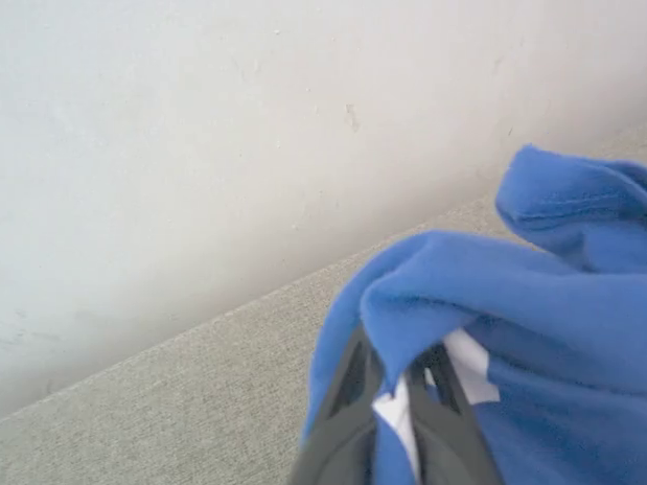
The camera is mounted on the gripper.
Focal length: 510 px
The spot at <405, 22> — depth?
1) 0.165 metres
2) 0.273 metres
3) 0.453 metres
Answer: 2) 0.273 metres
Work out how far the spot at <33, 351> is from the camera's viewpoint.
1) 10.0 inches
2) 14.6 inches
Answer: 2) 14.6 inches
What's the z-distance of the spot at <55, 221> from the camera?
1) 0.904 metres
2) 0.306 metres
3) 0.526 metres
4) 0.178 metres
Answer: 2) 0.306 metres
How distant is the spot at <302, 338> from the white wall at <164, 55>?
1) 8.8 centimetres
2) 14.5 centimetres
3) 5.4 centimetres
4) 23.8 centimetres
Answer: 2) 14.5 centimetres
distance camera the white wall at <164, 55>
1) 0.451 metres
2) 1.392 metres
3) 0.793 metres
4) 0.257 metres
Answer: 4) 0.257 metres
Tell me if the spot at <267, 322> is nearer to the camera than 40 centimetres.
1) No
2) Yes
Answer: 2) Yes
